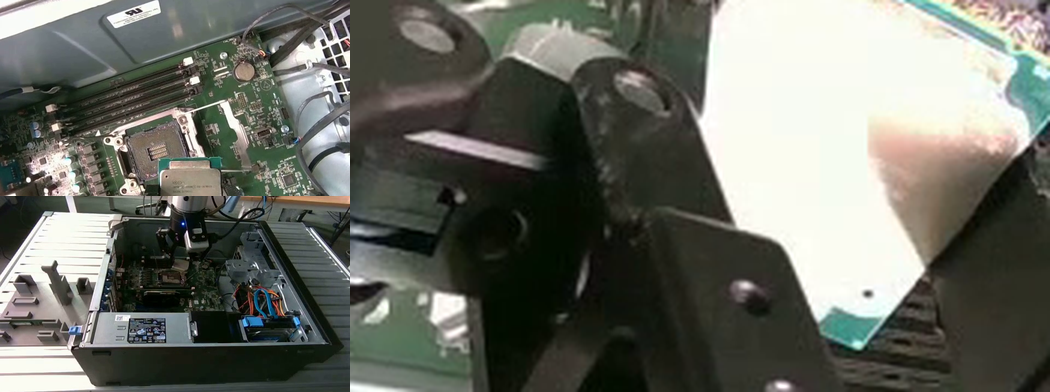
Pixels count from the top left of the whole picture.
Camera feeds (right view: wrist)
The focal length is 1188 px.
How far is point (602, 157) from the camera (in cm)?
10.8
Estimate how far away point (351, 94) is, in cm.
9.7
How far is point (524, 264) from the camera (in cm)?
11.7
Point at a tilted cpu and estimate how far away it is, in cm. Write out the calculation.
Position in the image: (865, 142)
Endpoints: (711, 9), (964, 216)
Span in the image = √((964 − 711)² + (216 − 9)²) = 327 px
Real span ≈ 4.0 cm
Depth = focal length × real span ÷ span in the image = 1188 × 4.0 ÷ 327 = 14.5 cm
